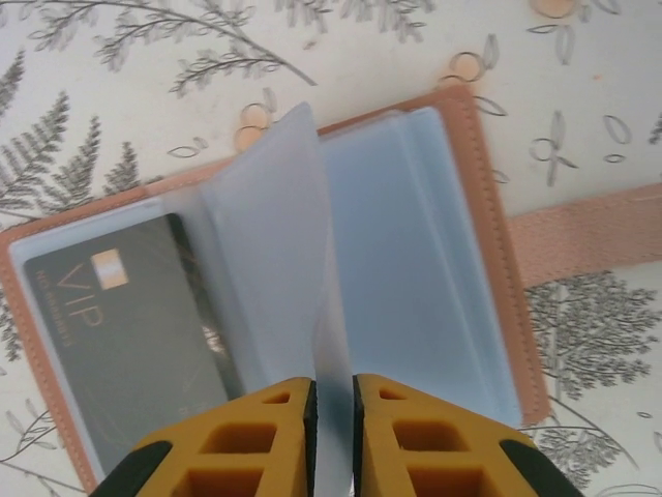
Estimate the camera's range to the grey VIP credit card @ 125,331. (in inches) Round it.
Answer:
5
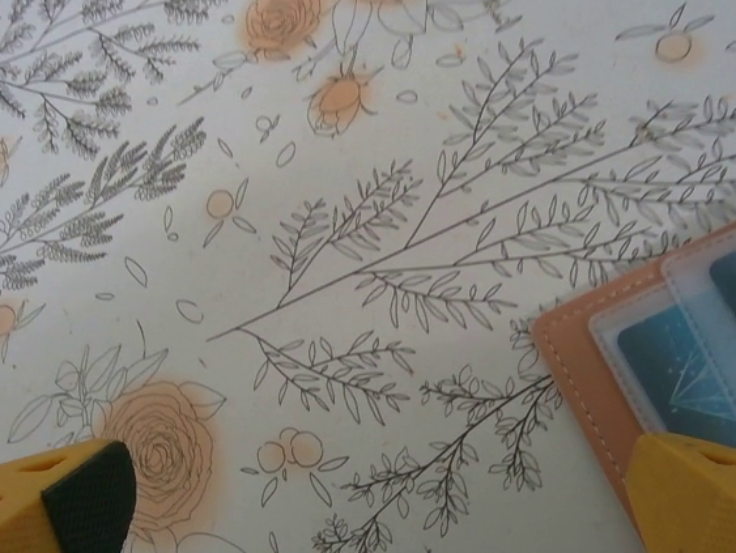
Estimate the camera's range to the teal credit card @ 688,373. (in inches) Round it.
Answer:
4
